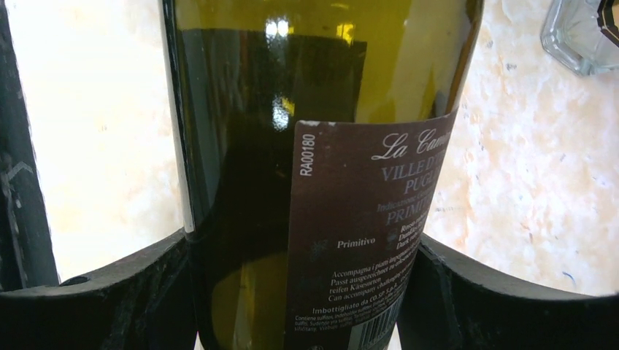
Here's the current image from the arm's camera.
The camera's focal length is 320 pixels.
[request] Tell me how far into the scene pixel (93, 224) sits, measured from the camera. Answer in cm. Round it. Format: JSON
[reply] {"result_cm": 16}
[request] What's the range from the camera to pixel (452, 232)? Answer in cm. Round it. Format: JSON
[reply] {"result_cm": 23}
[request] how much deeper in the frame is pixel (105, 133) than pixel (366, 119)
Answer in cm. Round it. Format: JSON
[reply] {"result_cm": 11}
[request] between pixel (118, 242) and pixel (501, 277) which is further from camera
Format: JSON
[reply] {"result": "pixel (118, 242)"}
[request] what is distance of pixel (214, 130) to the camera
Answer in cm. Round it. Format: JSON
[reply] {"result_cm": 6}
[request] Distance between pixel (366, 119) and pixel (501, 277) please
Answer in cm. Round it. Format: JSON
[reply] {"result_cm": 6}
